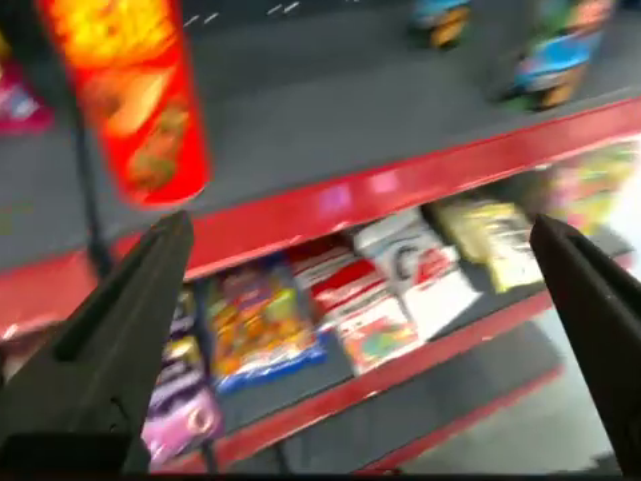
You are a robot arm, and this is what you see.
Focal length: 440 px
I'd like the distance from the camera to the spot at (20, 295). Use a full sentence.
The estimated depth of the spot at (20, 295) from the camera is 26.8 cm.
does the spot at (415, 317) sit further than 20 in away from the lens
Yes.
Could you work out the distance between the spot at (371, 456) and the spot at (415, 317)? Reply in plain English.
Straight-line distance, the spot at (371, 456) to the spot at (415, 317): 43.2 cm.
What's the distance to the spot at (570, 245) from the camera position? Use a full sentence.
The distance from the camera to the spot at (570, 245) is 10.9 cm.
